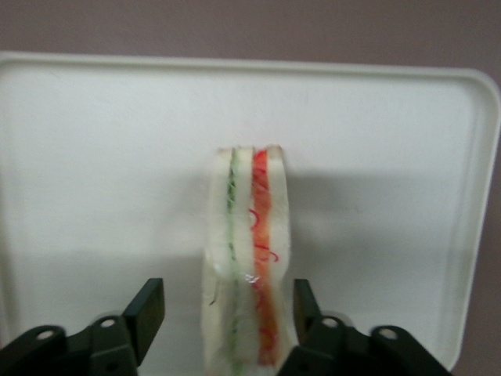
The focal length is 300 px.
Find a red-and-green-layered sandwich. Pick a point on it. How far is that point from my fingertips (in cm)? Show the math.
Where the fingertips would meet: pixel (230, 289), depth ≈ 16.3 cm
Red-and-green-layered sandwich: pixel (249, 266), depth ≈ 17.8 cm
Forward = object depth - fingertip depth = 17.8 - 16.3 = 1.5 cm
Right of the fingertips ≈ 1.0 cm
Down from the fingertips ≈ -0.9 cm
Distance = √(forward² + right² + down²) = √(1.5² + 1.0² + (-0.9)²) = 2.0 cm
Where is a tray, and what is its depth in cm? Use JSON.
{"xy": [94, 157], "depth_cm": 22.0}
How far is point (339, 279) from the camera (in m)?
0.251
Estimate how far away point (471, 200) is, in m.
0.244
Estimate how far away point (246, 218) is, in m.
0.186
